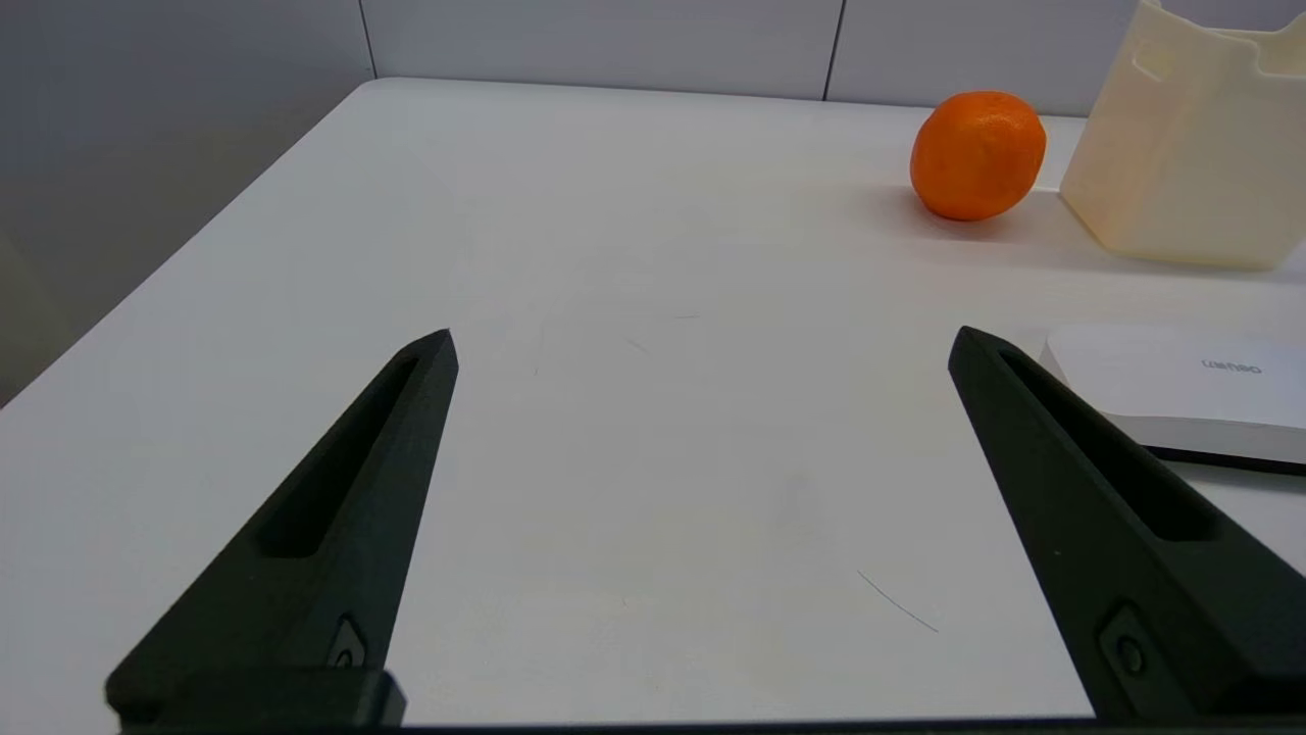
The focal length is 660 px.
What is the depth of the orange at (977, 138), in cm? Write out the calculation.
True size ≈ 7.6 cm
Edge pixels: (977, 91), (977, 219)
Apparent size = 219 - 91 = 128 px
Distance from the camera = focal length × true size / apparent size = 660 × 7.6 / 128 = 39.2 cm
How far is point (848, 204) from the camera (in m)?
0.438
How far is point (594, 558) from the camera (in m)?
0.225
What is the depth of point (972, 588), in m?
0.223
